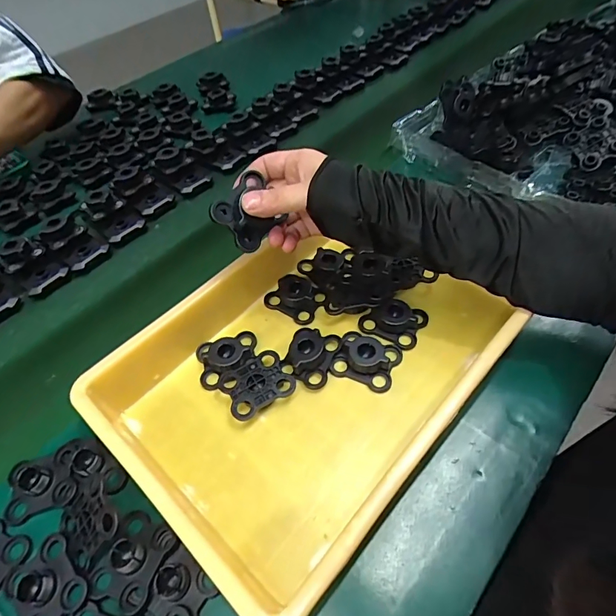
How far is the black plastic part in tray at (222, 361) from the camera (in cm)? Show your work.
Edge pixels: (198, 360), (256, 340)
Real size ≈ 6.1 cm
Size in pixels = √((256 - 198)² + (360 - 340)²) = 61 px
Focal length ≈ 420 px
Depth = focal length · real size / size in pixels = 420 · 6.1 / 61 = 42.0 cm
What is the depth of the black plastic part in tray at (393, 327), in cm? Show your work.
Edge pixels: (359, 318), (416, 342)
Real size ≈ 6.2 cm
Size in pixels = √((416 - 359)² + (342 - 318)²) = 62 px
Depth = focal length · real size / size in pixels = 420 · 6.2 / 62 = 42.0 cm
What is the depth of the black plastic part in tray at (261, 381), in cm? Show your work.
Edge pixels: (231, 413), (292, 376)
Real size ≈ 6.6 cm
Size in pixels = √((292 - 231)² + (413 - 376)²) = 71 px
Depth = focal length · real size / size in pixels = 420 · 6.6 / 71 = 39.0 cm
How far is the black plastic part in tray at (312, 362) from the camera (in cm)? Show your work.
Edge pixels: (330, 335), (310, 389)
Real size ≈ 5.5 cm
Size in pixels = √((330 - 310)² + (389 - 335)²) = 58 px
Depth = focal length · real size / size in pixels = 420 · 5.5 / 58 = 39.8 cm
